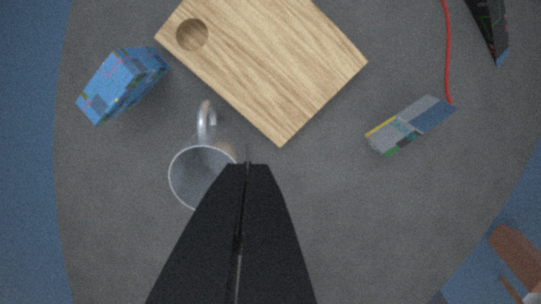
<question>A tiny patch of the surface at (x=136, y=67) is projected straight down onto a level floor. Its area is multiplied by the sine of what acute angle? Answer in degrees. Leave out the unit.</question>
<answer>0</answer>
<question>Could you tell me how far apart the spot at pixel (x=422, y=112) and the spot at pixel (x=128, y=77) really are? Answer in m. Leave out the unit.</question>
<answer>0.337</answer>
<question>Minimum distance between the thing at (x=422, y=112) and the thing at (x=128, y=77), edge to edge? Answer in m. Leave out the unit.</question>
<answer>0.270</answer>
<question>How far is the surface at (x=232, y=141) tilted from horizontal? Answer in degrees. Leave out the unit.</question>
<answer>88</answer>
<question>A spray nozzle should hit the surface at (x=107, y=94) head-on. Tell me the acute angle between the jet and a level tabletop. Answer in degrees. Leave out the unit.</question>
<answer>90</answer>
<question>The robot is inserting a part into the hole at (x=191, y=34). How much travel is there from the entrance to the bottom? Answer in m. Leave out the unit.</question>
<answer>0.025</answer>
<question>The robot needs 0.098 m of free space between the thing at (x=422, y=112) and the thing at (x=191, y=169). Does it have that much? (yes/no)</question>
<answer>yes</answer>
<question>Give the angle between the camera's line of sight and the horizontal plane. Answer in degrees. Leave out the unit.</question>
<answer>67</answer>
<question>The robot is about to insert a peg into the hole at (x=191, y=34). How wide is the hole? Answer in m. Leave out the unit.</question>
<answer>0.039</answer>
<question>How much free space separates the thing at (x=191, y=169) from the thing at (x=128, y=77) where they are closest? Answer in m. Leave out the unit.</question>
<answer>0.063</answer>
